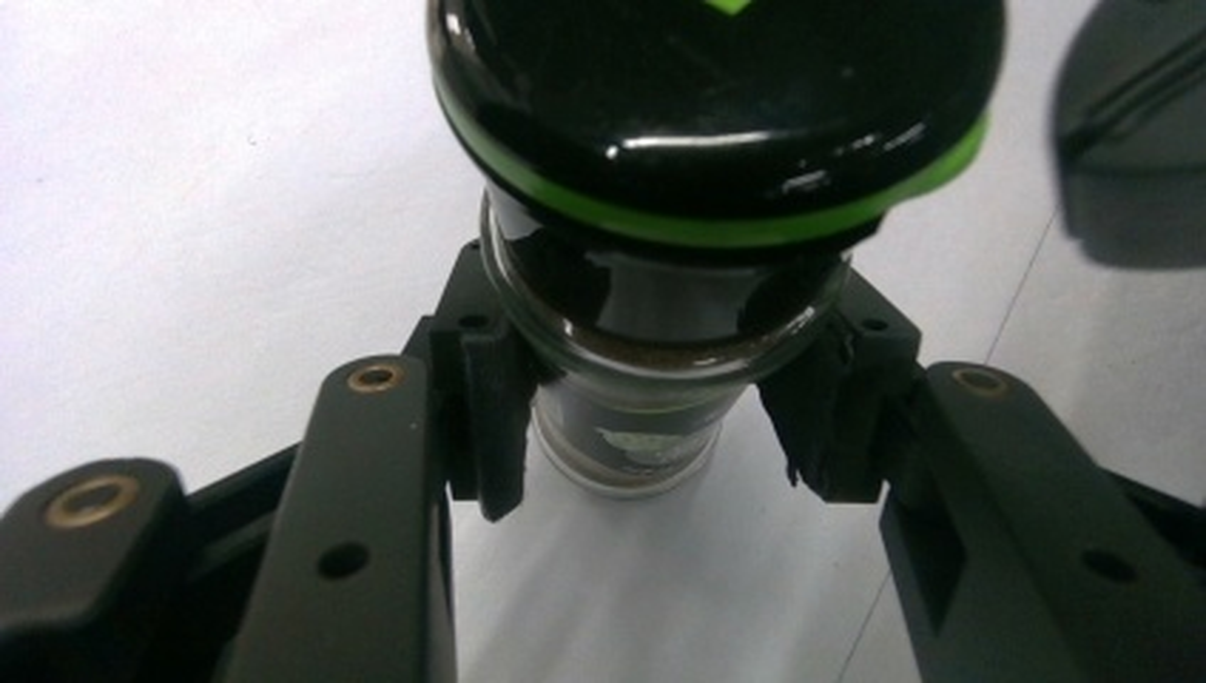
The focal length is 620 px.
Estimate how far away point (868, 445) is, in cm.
6.6
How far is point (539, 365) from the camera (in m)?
0.072
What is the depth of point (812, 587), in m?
0.127
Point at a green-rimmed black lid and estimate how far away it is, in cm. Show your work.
Location: (721, 120)
Endpoints: (453, 123), (982, 123)
Span in pixels = 982 − 453 = 529 px
Actual span ≈ 3.3 cm
Depth = focal length × actual span ÷ span in pixels = 620 × 3.3 ÷ 529 = 3.9 cm
